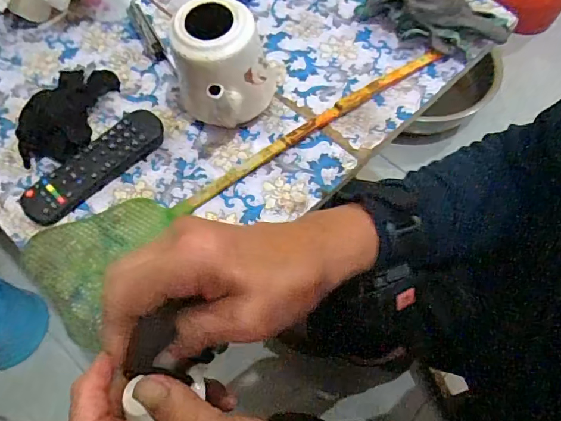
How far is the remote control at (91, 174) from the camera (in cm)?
43.9
